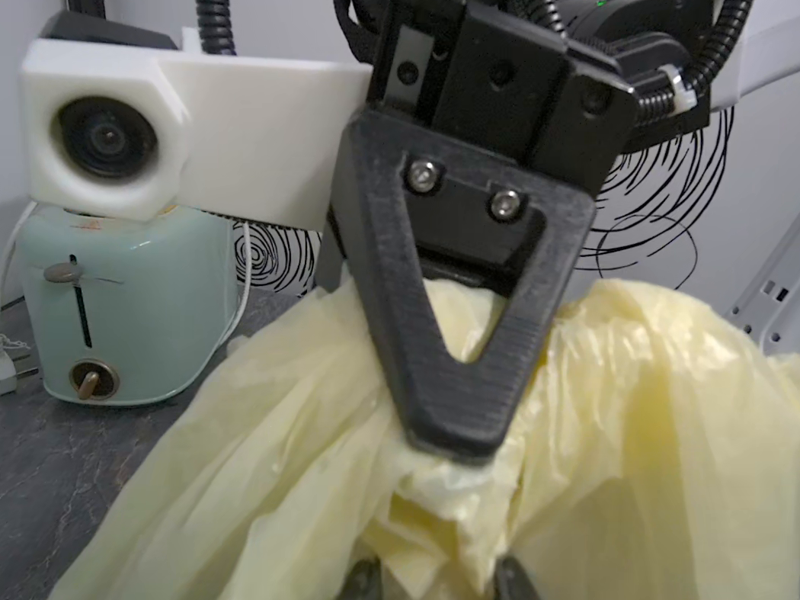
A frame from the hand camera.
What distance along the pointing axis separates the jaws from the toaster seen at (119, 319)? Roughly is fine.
31 cm.
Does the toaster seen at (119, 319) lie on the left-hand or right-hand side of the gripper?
Left.
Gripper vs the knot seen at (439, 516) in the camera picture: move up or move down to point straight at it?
Up.
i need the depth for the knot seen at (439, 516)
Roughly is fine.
8 cm.
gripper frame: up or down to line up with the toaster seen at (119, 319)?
Down.
